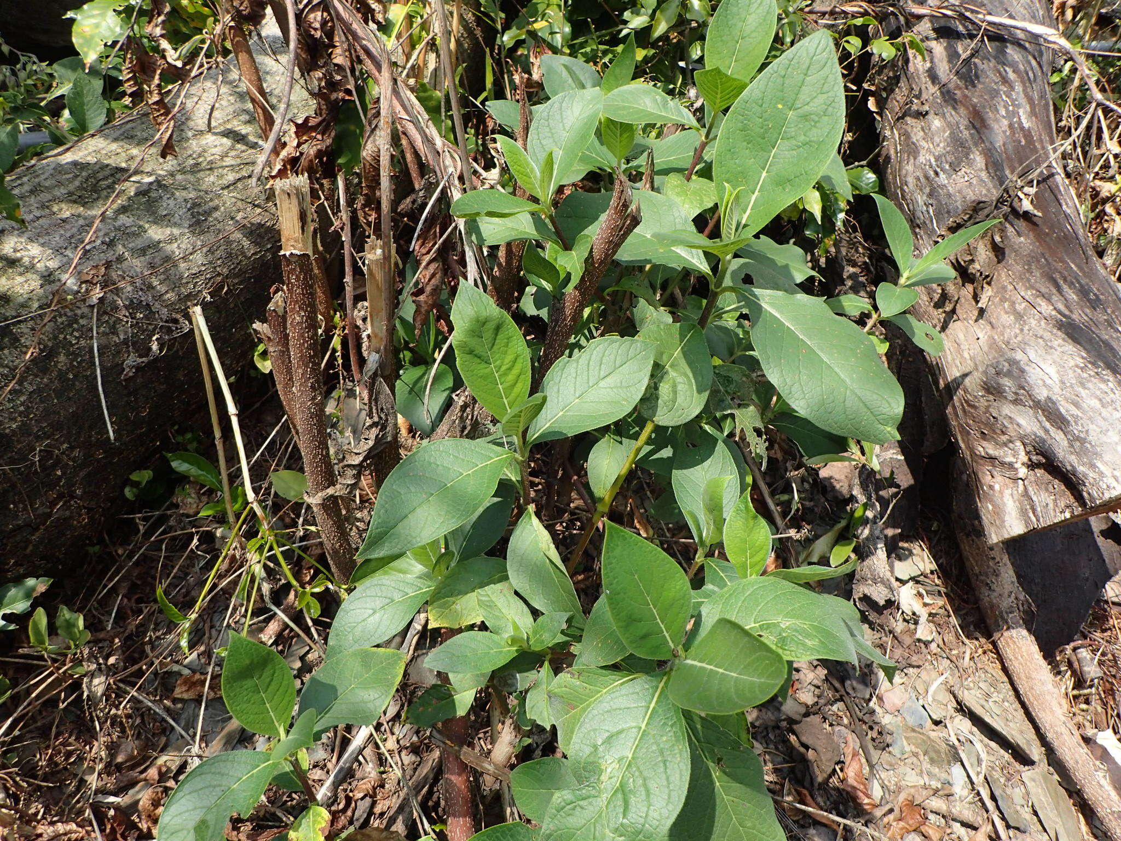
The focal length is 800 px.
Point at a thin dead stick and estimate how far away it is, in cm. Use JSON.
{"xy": [350, 285], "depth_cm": 61.3}
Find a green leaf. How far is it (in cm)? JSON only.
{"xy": [780, 132], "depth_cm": 54.9}
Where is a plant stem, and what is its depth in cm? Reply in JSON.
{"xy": [610, 496], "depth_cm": 63.5}
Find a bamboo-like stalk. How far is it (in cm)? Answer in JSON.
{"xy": [308, 370], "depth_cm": 59.6}
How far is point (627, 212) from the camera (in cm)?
54.3
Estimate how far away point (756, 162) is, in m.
0.558
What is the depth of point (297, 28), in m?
0.626
